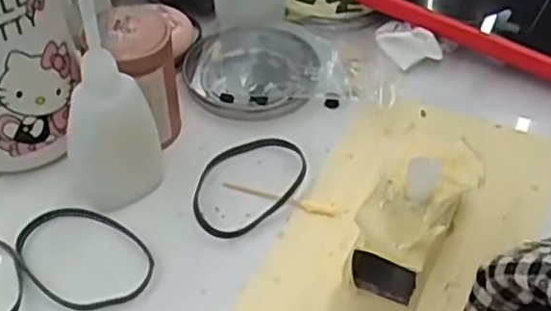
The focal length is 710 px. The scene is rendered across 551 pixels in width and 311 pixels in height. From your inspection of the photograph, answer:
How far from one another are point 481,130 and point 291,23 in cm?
13.9

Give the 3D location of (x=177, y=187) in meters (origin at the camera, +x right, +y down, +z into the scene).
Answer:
(-0.050, 0.016, 0.365)

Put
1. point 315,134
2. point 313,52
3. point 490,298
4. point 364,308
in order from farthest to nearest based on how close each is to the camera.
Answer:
point 313,52 > point 315,134 > point 364,308 > point 490,298

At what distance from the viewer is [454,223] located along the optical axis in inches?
13.72

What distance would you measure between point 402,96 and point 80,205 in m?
0.187

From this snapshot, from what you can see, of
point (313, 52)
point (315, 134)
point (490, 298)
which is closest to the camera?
point (490, 298)

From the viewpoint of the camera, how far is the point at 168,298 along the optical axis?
0.315 m

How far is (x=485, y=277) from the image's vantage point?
0.254 m

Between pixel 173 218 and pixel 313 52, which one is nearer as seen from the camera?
pixel 173 218

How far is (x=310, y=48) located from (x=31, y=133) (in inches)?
6.86

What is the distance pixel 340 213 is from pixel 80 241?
12.6 centimetres

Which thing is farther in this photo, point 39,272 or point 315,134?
point 315,134

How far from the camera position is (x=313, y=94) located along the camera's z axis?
1.309 feet

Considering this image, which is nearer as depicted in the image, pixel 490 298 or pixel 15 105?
pixel 490 298

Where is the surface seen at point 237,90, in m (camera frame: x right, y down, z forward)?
(-0.022, -0.038, 0.411)

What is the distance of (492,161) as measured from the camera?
37.9 centimetres

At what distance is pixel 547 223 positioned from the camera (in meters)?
0.351

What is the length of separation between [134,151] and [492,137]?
7.63 inches

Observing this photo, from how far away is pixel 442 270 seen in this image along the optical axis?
1.081 feet

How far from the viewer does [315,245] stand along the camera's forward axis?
0.338 metres

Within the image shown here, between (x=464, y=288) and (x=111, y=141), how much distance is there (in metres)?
0.176

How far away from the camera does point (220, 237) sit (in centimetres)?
33.9

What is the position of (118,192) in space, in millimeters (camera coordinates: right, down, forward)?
(-78, 18, 352)
